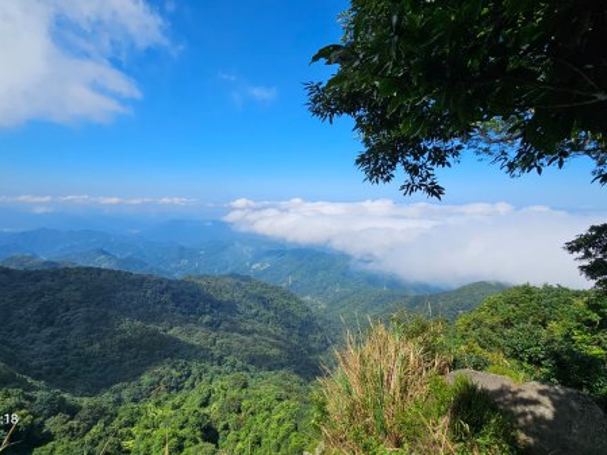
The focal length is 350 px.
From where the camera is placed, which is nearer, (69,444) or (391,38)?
(391,38)

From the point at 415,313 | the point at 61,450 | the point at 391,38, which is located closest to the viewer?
the point at 391,38

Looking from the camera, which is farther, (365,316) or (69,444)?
(69,444)

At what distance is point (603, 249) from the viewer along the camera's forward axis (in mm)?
8081

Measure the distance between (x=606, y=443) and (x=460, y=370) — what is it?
1.69 metres

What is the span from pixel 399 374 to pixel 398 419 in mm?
490

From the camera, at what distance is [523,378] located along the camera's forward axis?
5.72 metres

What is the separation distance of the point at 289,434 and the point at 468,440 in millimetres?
27886

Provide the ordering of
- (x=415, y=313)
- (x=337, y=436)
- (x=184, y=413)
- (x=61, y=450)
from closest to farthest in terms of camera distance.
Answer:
(x=337, y=436) < (x=415, y=313) < (x=61, y=450) < (x=184, y=413)

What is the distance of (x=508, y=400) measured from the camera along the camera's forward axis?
458 cm

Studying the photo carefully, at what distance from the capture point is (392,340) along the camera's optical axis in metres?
4.16

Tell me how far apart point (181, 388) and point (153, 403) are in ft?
96.1

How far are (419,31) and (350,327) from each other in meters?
4.09

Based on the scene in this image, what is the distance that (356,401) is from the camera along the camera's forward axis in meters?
3.70

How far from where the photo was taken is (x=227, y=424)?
132ft

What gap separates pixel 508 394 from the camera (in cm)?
471

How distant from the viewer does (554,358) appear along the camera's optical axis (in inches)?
409

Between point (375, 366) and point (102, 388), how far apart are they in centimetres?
9076

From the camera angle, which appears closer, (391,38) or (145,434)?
(391,38)

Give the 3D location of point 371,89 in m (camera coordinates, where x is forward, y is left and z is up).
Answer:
(3.89, -0.71, 1.48)

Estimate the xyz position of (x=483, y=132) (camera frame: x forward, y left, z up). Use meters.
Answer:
(6.07, -2.89, 1.54)

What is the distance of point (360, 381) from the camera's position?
3795 mm

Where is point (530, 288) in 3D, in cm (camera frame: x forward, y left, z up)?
(2605, -1553, -422)
